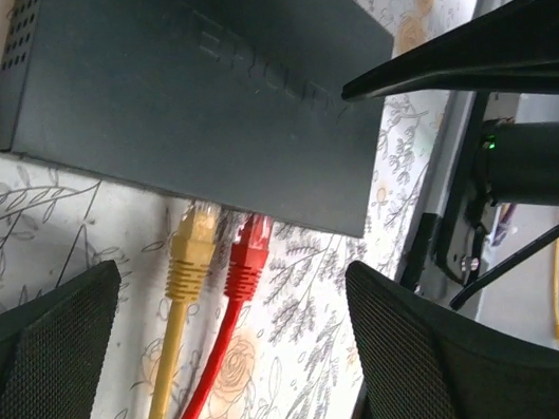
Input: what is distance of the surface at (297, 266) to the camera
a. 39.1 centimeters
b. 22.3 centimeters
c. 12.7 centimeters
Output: b. 22.3 centimeters
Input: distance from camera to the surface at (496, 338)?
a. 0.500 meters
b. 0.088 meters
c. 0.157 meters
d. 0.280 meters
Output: b. 0.088 meters
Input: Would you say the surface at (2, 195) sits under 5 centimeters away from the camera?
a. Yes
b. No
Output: b. No
